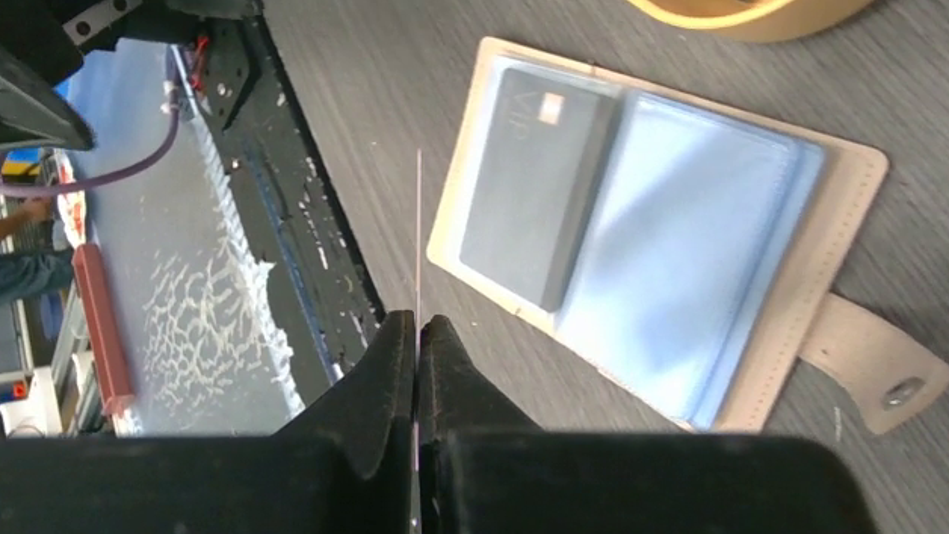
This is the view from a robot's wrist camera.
Determine whether the dark card or the open card holder is closer to the camera.
the open card holder

Give me the longest visible dimension of the dark card. No need to be exact. Don't use digits.
nine centimetres

What is the distance between the open card holder @ column 658, row 239 and the dark card @ column 537, row 179, measured point to point? No need to be exact. Don't use digits.
six centimetres

